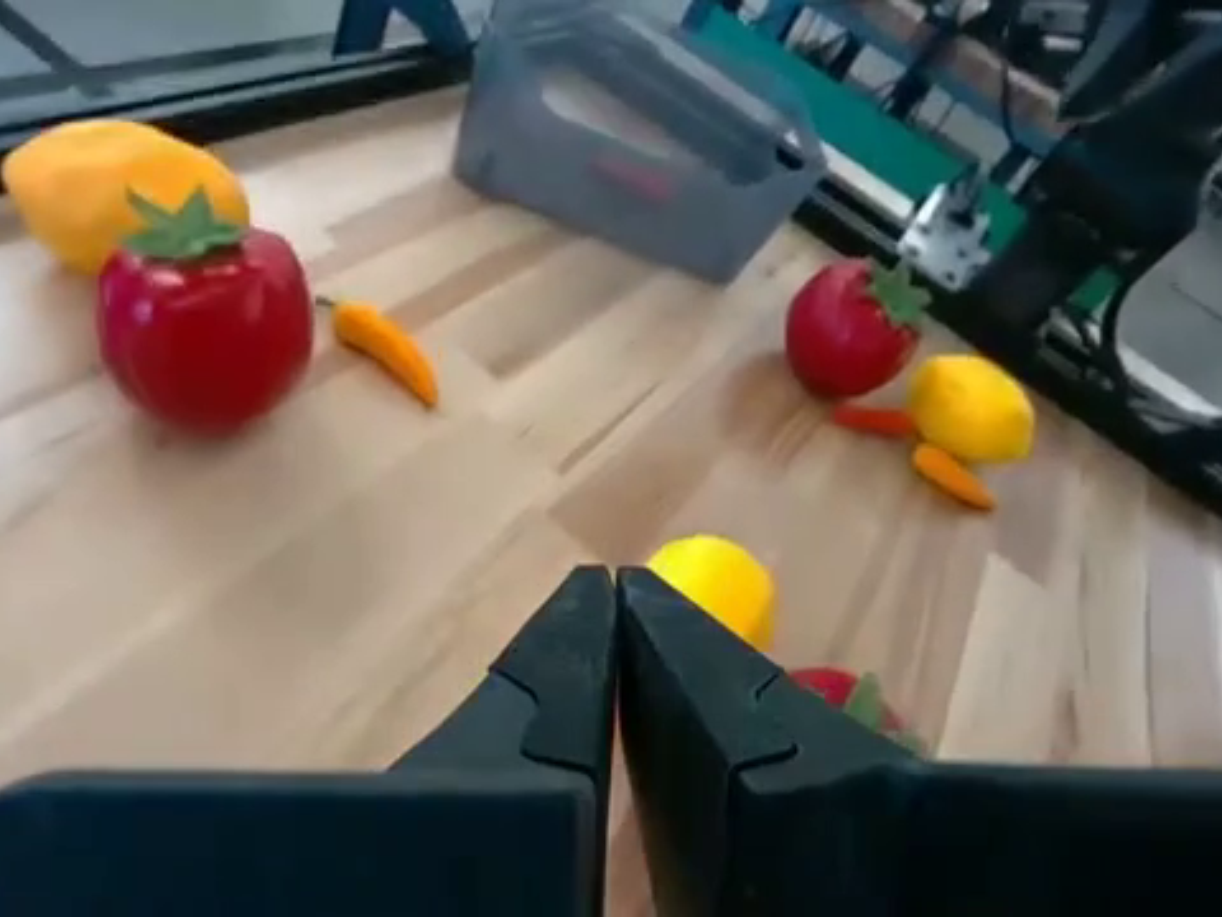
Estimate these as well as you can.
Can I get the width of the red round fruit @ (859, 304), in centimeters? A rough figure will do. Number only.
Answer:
6
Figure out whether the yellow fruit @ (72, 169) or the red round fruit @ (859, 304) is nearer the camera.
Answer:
yellow fruit
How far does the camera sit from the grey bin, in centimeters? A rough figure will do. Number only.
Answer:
59
